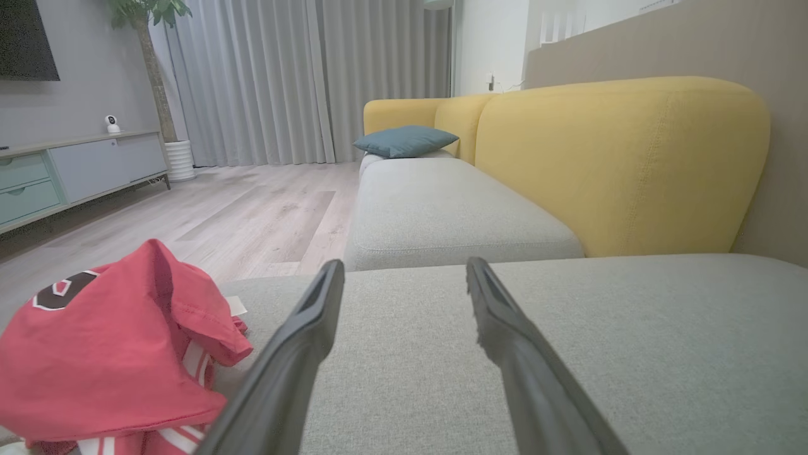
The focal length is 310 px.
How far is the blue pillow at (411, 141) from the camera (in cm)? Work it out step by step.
Actual size: about 57.9 cm
Endpoints: (359, 149), (455, 135)
Size in pixels = sqrt((455 - 359)^2 + (149 - 135)^2) = 97 px
Distance from the camera = focal length * actual size / size in pixels = 310 * 57.9 / 97 = 185.0 cm
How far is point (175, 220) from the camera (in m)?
1.88
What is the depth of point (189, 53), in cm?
316.7
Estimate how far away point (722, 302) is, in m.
0.38
